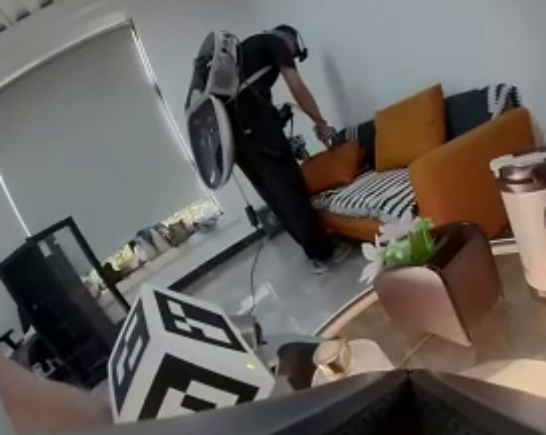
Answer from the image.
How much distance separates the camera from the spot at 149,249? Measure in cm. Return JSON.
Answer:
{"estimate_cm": 313.2}
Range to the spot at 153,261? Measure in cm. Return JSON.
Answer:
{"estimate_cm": 311.5}
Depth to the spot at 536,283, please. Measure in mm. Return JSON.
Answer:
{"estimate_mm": 272}
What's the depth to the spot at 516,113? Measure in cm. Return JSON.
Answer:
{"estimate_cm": 91.5}
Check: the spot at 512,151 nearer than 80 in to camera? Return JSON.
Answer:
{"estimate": true}
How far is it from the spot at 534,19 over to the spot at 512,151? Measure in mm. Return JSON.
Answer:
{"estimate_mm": 537}
